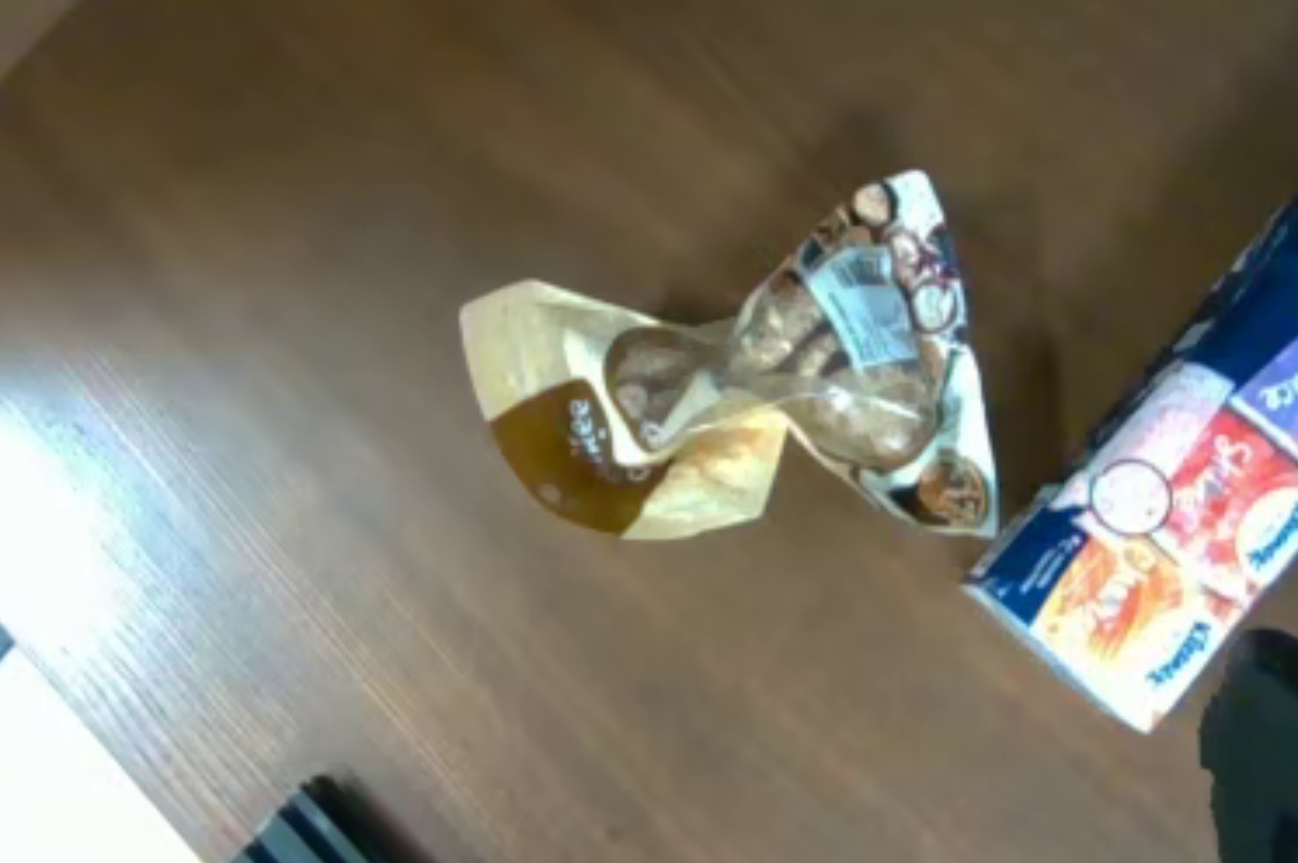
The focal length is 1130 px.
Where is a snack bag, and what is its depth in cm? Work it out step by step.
Position in the image: (645, 408)
Edge pixels: (515, 472), (968, 348)
Size in pixels = sqrt((968 - 515)^2 + (472 - 348)^2) = 470 px
Real size ≈ 18.2 cm
Distance = focal length * real size / size in pixels = 1130 * 18.2 / 470 = 43.8 cm
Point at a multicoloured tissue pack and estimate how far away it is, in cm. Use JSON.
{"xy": [1153, 544], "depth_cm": 39.6}
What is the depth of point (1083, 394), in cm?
46.8
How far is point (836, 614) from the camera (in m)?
0.462
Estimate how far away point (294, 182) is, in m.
0.536
